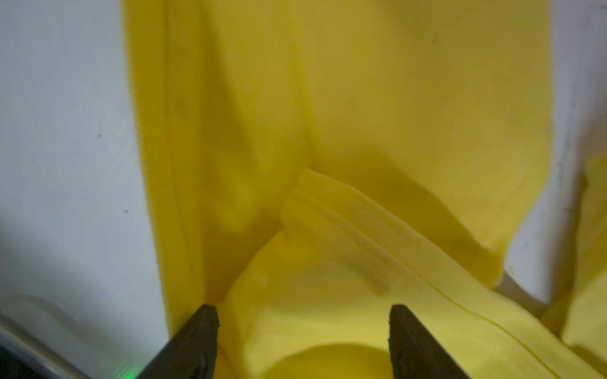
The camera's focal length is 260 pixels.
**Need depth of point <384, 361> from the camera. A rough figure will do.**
approx. 13 cm

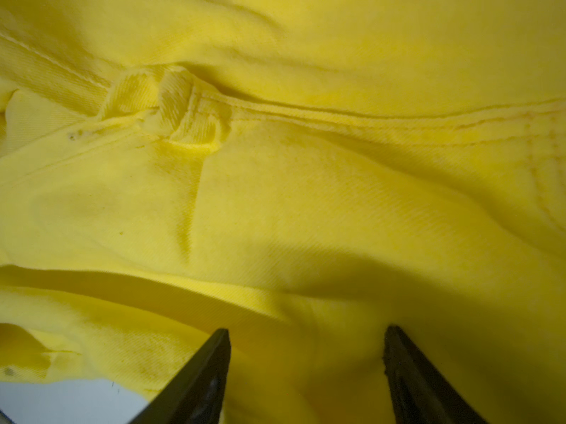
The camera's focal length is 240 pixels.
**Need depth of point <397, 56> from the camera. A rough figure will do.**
approx. 9 cm

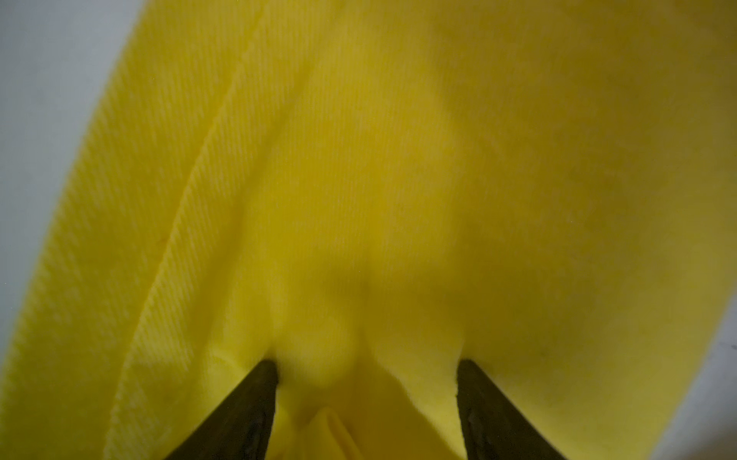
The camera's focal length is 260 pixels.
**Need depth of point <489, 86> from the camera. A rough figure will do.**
approx. 7 cm

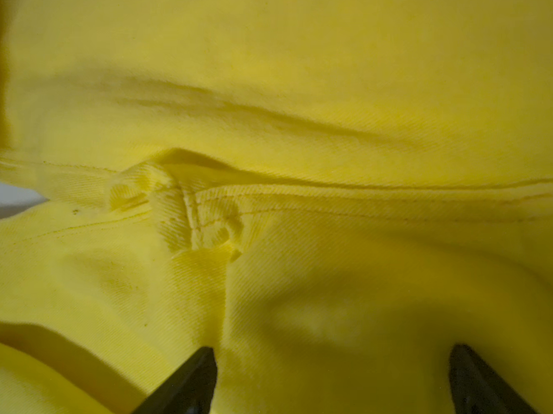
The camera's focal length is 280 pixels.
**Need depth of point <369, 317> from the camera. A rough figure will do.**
approx. 9 cm

